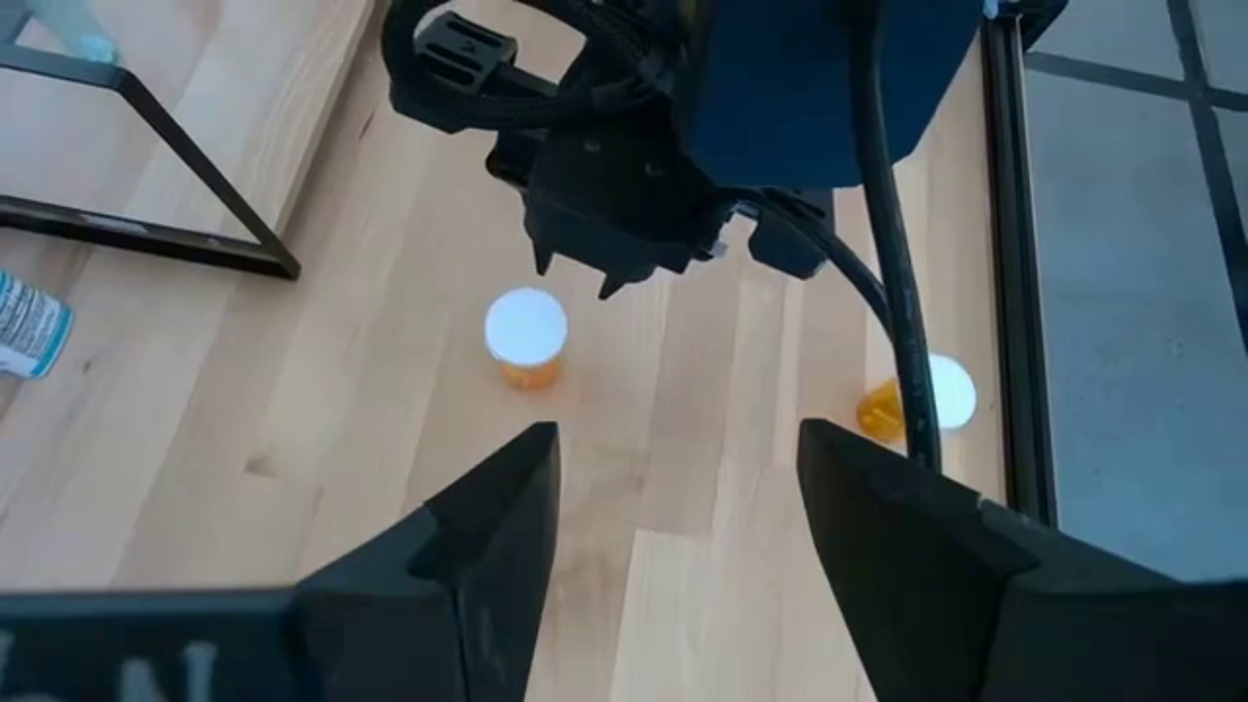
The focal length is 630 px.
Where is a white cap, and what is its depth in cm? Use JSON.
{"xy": [527, 318], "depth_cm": 35.0}
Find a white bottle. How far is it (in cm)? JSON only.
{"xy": [36, 320], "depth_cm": 35.9}
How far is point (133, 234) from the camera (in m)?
0.39
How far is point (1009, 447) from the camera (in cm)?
42.6
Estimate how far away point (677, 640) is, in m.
0.36
